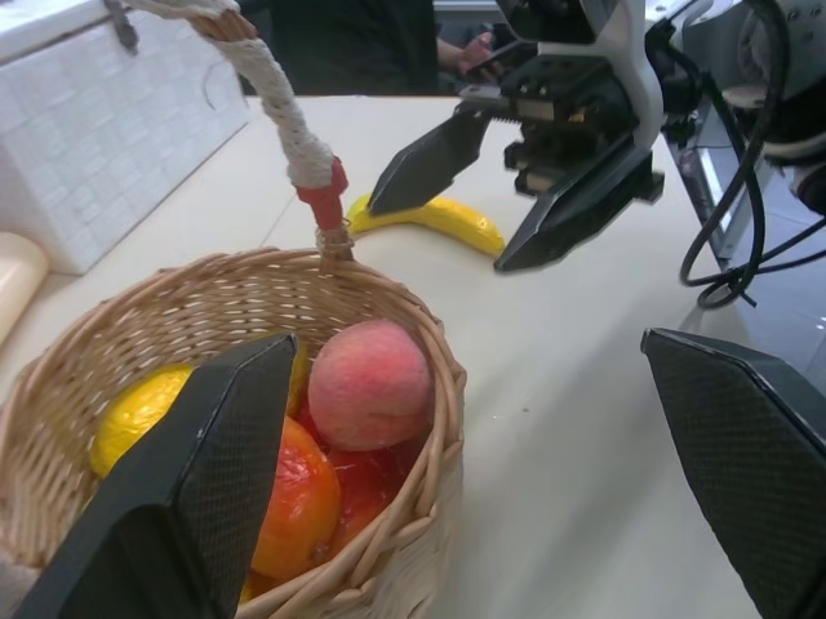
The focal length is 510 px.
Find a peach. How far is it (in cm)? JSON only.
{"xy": [371, 383], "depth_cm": 21.0}
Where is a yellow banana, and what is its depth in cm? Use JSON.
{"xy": [445, 216], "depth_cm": 44.1}
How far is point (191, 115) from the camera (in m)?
0.592
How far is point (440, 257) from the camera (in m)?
0.442
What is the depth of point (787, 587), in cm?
6.4
